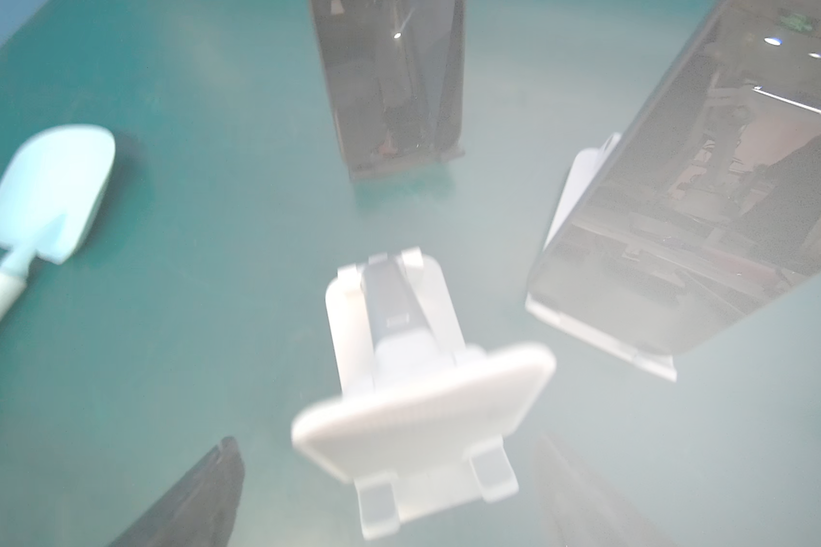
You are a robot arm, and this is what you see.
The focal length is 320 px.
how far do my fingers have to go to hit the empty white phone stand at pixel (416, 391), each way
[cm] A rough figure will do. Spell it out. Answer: right: one centimetre; up: three centimetres; back: one centimetre
